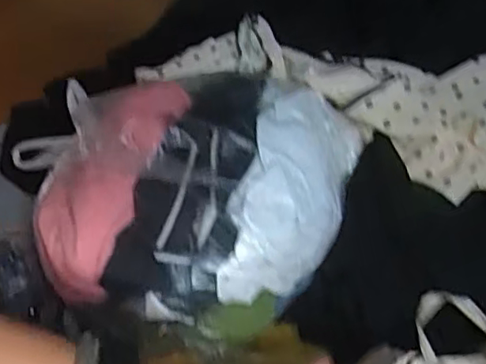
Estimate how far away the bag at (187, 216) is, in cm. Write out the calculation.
Edge pixels: (13, 151), (362, 151)
Physical size ≈ 33.1 cm
Apparent size = 362 − 13 = 349 px
Focal length ≈ 630 px
Depth = focal length × physical size / apparent size = 630 × 33.1 / 349 = 59.8 cm
